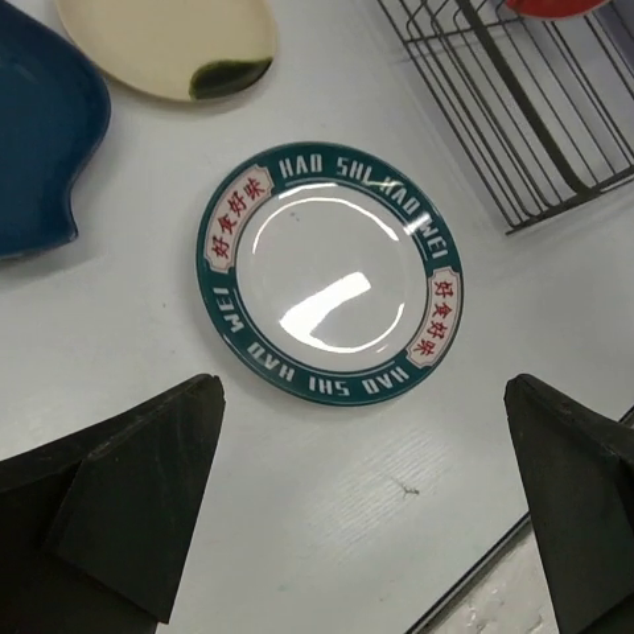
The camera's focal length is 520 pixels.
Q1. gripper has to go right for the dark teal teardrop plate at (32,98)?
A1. no

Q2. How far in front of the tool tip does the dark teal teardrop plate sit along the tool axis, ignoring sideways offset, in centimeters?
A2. 22.7 cm

